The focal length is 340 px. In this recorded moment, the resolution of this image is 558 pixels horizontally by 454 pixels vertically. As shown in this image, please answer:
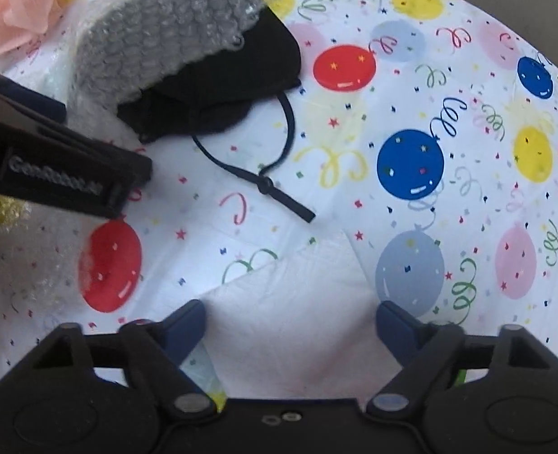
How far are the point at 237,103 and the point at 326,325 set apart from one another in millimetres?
123

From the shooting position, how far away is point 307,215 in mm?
163

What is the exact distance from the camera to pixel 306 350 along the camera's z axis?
5.99 inches

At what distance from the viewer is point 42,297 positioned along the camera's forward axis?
0.522 ft

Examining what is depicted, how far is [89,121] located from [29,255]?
0.091 metres

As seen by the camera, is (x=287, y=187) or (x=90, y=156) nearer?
(x=90, y=156)

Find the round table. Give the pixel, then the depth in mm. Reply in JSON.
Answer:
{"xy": [502, 109], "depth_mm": 175}

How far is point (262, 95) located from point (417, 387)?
0.156m

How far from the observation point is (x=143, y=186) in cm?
17.0

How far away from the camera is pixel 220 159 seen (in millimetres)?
172

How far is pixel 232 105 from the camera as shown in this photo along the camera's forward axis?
0.561 ft

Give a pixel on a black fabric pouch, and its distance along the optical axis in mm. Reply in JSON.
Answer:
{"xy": [232, 69], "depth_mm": 166}

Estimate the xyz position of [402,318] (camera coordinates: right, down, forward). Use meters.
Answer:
(0.047, 0.035, 0.120)

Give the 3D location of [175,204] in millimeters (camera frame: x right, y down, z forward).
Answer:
(-53, -12, 168)

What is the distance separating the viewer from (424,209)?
0.164 metres

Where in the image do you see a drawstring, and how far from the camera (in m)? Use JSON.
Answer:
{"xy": [269, 188], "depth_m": 0.166}

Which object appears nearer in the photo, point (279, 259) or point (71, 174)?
point (71, 174)

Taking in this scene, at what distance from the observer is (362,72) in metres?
0.181

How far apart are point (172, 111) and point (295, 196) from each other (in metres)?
0.081

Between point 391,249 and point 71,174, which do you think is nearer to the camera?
point 71,174

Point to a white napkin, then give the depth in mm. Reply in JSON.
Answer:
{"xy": [300, 317], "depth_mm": 155}
